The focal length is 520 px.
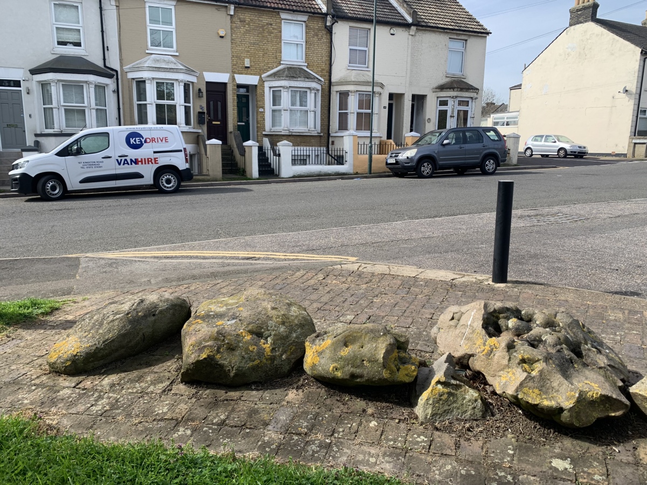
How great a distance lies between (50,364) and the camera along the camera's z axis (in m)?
3.60

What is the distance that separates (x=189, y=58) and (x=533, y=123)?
1226 inches

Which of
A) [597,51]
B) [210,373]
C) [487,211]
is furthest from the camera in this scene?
[597,51]

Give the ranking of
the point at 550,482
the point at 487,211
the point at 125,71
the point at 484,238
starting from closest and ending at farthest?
1. the point at 550,482
2. the point at 484,238
3. the point at 487,211
4. the point at 125,71

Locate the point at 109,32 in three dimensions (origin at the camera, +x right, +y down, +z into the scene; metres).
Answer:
(-8.82, -8.66, 21.53)

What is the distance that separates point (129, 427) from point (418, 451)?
1604 mm

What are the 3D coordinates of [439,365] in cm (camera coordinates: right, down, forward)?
(72, 75, 321)

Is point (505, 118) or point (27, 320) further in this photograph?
point (505, 118)

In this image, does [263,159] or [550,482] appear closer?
[550,482]

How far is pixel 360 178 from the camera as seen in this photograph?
2134cm

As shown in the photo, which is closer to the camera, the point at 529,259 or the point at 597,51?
the point at 529,259

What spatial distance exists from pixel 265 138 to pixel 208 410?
73.1 ft

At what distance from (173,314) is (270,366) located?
1016 millimetres

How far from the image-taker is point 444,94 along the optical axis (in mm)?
28250

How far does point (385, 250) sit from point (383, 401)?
4729mm

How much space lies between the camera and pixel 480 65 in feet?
95.8

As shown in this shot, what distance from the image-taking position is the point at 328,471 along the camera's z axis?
253 cm

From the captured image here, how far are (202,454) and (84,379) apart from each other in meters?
1.34

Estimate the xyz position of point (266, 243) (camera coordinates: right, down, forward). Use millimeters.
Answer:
(-913, 13, 8383)

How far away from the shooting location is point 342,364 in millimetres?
3164

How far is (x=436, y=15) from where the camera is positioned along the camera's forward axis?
92.2ft

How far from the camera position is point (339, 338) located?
10.7ft

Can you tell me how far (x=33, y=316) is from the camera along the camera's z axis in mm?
4695
